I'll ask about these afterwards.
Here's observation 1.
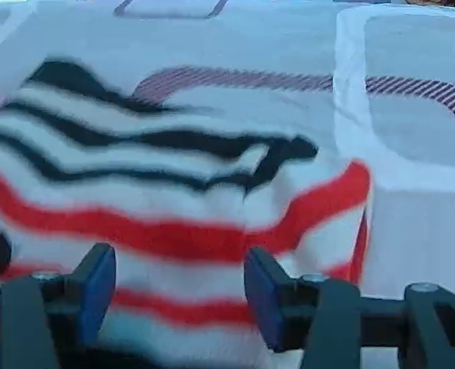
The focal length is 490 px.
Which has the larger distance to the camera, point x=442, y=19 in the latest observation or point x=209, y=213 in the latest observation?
Point x=442, y=19 in the latest observation.
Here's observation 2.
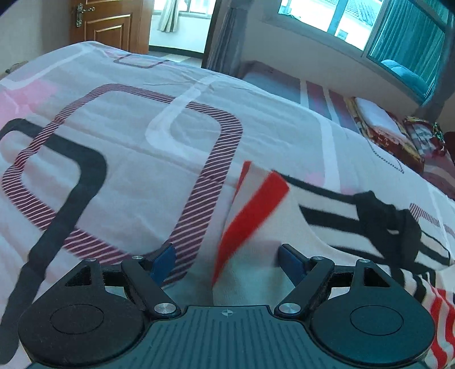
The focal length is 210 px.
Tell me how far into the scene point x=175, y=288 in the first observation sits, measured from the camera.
~0.177 metres.
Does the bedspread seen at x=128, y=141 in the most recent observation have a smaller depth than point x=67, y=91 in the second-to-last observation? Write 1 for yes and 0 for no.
1
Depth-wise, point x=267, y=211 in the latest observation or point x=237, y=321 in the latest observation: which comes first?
Point x=237, y=321 in the latest observation.
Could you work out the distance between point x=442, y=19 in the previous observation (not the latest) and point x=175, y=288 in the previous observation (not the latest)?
~0.368 metres.
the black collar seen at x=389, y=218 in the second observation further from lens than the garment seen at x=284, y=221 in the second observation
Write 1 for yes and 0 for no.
1
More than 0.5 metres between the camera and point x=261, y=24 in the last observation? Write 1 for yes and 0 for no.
1
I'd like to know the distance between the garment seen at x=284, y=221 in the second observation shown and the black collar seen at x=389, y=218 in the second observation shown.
~0.179 metres.
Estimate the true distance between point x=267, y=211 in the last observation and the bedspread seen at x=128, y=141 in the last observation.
~0.163 metres.
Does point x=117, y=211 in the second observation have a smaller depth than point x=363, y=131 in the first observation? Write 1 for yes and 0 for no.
1
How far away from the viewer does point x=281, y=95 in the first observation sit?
~0.336 metres.
